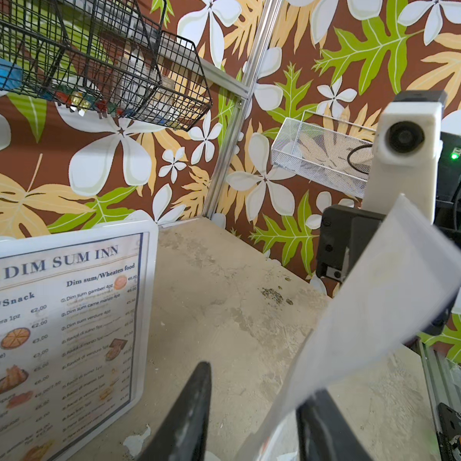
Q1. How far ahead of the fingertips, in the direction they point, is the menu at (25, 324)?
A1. 7.4 cm

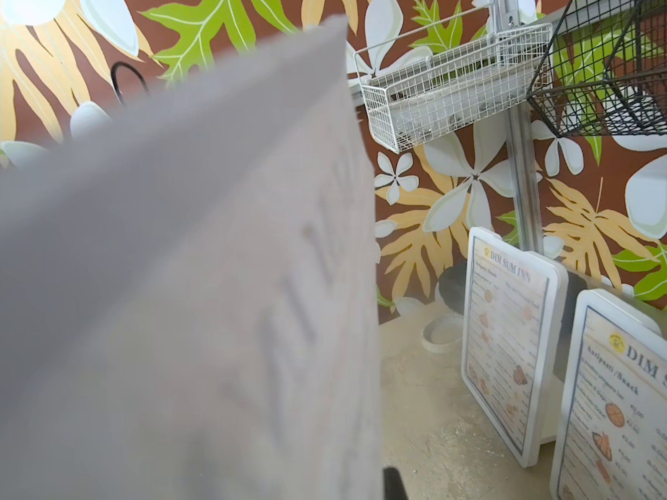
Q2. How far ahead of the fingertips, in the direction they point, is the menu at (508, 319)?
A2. 25.9 cm

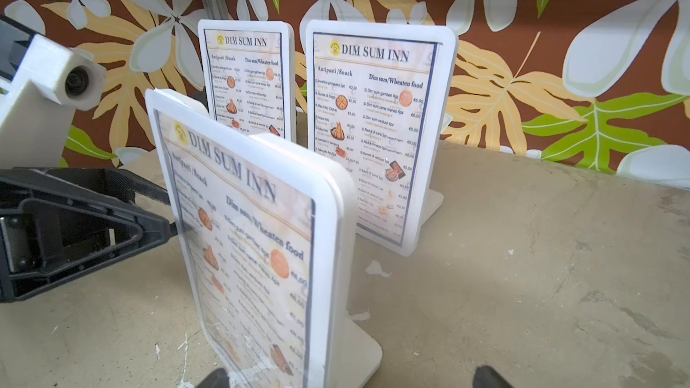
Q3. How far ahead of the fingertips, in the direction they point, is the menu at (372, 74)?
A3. 25.0 cm

